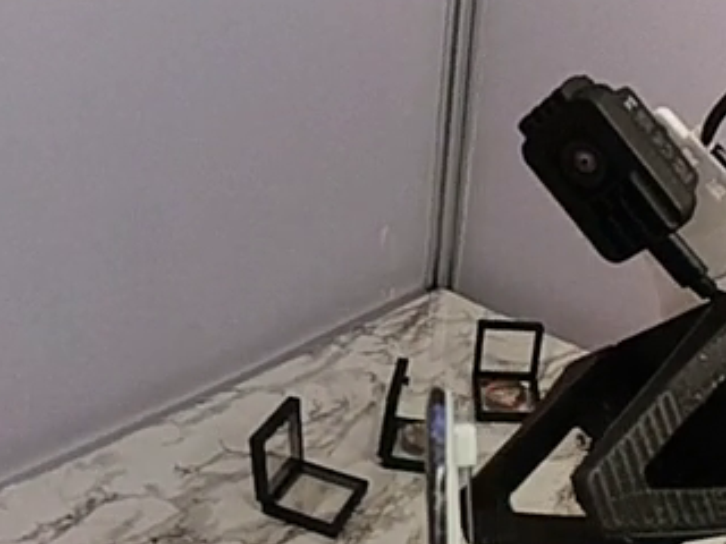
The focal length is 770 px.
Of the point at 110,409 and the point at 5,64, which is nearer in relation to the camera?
the point at 5,64

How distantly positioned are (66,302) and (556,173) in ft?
1.788

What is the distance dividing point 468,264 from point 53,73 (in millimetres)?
619

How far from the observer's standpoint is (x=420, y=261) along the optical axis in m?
1.019

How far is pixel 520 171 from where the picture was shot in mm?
925

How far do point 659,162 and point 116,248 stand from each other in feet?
1.857

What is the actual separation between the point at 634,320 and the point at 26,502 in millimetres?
682

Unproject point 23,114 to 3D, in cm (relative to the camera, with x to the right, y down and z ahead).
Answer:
(-27.6, -12.1, 56.9)

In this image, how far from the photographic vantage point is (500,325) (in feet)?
2.595

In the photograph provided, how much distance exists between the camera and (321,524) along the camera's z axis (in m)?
0.612

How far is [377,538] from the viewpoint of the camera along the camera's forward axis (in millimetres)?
610

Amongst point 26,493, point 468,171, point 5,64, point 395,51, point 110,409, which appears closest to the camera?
point 5,64

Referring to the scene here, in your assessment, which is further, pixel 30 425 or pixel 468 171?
pixel 468 171

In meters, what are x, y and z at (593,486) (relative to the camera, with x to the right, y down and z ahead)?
(0.046, 0.044, 0.147)

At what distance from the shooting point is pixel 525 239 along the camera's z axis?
951 millimetres

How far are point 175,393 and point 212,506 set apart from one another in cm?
17.8

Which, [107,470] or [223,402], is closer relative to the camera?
[107,470]

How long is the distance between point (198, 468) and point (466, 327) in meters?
0.385

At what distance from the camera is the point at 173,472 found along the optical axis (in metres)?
0.671

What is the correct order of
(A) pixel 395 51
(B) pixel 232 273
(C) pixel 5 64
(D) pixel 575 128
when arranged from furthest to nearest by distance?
(A) pixel 395 51 > (B) pixel 232 273 > (C) pixel 5 64 > (D) pixel 575 128

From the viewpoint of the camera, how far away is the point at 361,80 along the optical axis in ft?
2.734

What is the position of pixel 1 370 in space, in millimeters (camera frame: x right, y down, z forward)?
(-320, 91, 625)

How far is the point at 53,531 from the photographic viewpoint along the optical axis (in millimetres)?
588
